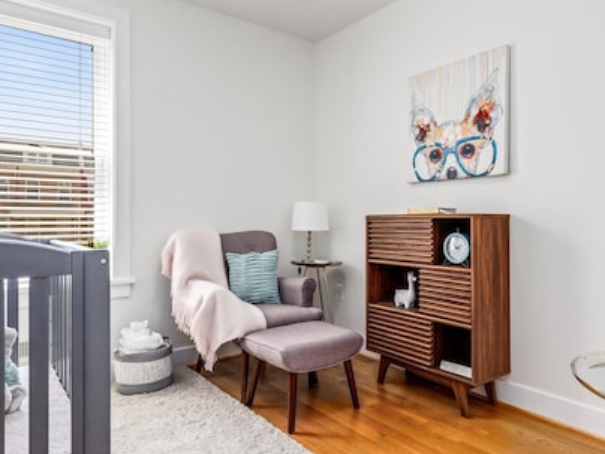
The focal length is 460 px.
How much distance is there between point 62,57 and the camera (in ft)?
9.34

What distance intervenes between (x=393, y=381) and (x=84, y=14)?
9.61 feet

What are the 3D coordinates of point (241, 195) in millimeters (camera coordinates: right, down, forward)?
(-442, -236, 3451)

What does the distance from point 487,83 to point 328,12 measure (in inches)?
54.7

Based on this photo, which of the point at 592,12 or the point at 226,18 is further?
the point at 226,18

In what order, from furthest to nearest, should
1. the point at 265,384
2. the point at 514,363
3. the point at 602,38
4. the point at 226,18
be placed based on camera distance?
1. the point at 226,18
2. the point at 265,384
3. the point at 514,363
4. the point at 602,38

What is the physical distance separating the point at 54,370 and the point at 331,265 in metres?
1.93

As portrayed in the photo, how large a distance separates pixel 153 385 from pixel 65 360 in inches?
49.9

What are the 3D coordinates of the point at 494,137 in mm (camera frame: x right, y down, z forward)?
(1056, -492, 2421)

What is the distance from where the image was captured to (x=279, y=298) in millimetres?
3099

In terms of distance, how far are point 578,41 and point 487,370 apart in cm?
167

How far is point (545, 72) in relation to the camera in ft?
7.24

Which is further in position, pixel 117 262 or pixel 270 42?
pixel 270 42

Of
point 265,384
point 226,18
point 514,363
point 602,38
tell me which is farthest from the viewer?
point 226,18

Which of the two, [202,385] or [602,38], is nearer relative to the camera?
[602,38]

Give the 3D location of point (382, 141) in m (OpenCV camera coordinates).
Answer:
(0.57, -0.60, 3.16)

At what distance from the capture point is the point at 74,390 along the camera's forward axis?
3.63 feet

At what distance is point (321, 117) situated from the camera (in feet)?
12.3

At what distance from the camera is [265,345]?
7.52ft

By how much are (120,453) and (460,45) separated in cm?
272

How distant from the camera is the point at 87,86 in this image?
2.94 m

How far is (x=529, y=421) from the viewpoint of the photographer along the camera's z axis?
7.26 ft

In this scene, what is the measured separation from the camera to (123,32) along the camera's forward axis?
2967 millimetres
